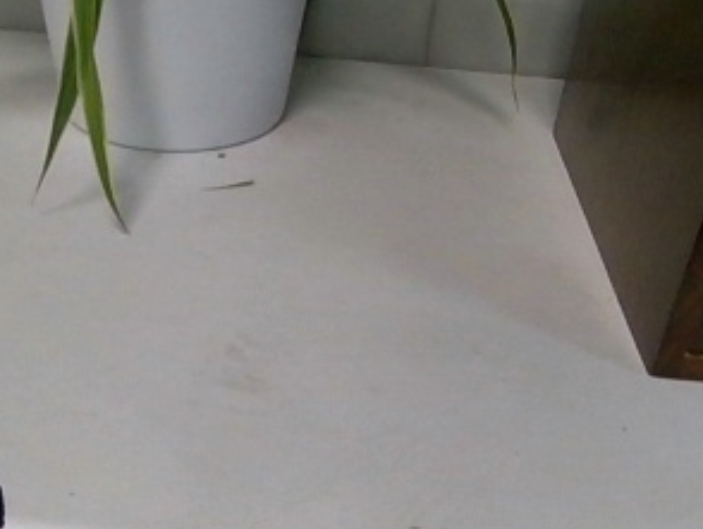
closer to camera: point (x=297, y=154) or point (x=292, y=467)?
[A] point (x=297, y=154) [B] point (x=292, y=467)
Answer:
B
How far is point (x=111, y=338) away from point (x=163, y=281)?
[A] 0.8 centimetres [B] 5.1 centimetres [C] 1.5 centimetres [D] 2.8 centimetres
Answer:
B
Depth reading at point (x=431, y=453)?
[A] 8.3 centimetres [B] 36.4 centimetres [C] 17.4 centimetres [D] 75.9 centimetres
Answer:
B
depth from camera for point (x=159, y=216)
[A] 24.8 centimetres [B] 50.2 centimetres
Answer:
B
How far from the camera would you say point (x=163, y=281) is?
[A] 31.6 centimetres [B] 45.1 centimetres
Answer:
B
